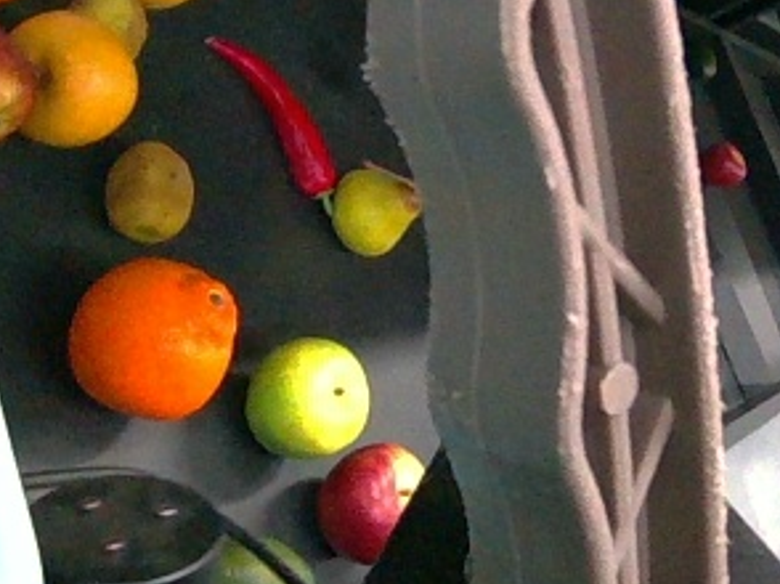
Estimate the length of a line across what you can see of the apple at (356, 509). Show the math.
Real size ~ 7.9 cm
Edge pixels: (335, 551), (391, 443)
Apparent size = sqrt((391 - 335)**2 + (551 - 443)**2) = 122 px
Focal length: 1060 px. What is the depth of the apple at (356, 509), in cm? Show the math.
Distance = focal length * real size / apparent size = 1060 * 7.9 / 122 = 68.6 cm
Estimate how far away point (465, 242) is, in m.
0.06
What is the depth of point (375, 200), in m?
0.84
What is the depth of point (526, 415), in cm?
6.1
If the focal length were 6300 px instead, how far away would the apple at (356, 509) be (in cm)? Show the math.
Distance = focal length * real size / apparent size = 6300 * 7.9 / 122 = 408.0 cm
